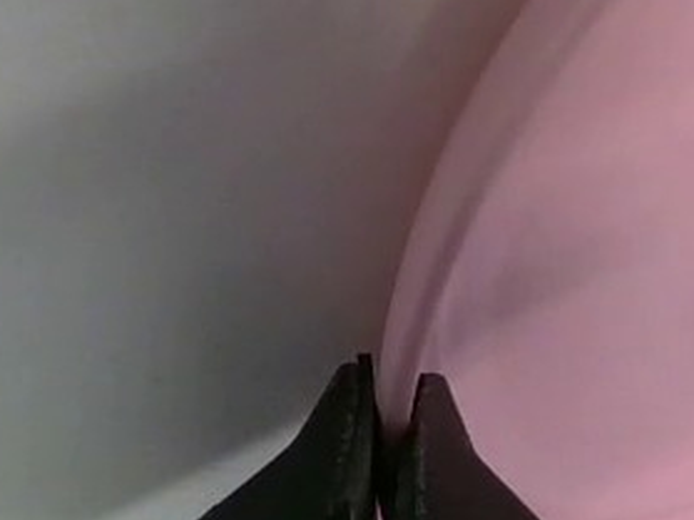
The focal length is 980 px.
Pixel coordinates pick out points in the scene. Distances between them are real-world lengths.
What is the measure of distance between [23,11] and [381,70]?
0.150 ft

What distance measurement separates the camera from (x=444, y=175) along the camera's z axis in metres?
0.145

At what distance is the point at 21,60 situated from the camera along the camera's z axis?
0.369 ft

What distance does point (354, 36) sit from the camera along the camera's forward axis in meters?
0.128

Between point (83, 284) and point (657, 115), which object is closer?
point (83, 284)

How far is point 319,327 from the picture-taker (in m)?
0.149

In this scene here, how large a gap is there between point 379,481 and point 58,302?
0.173 ft

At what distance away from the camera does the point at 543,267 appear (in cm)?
15.5

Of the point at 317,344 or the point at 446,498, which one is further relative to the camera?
the point at 317,344

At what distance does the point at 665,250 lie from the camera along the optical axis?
16.6cm

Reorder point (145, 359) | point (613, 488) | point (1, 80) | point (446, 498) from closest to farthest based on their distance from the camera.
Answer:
point (446, 498)
point (1, 80)
point (145, 359)
point (613, 488)

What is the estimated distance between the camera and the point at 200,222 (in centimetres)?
13.2

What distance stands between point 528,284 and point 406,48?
4.5 centimetres

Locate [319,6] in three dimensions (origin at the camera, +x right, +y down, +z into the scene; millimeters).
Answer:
(-3, -32, 124)

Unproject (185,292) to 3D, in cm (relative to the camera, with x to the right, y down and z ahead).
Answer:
(-2.2, 0.4, 13.6)

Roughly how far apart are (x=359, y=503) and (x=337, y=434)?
0.059ft

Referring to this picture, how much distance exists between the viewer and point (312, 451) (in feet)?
0.355

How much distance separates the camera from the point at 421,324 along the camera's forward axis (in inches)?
5.86

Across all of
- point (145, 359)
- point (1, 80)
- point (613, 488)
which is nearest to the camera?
point (1, 80)

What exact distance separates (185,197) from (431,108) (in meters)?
0.037

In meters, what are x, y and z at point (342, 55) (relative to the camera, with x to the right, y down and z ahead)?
(0.000, -0.027, 0.129)

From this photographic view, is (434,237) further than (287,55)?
Yes

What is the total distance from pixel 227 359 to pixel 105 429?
0.019m
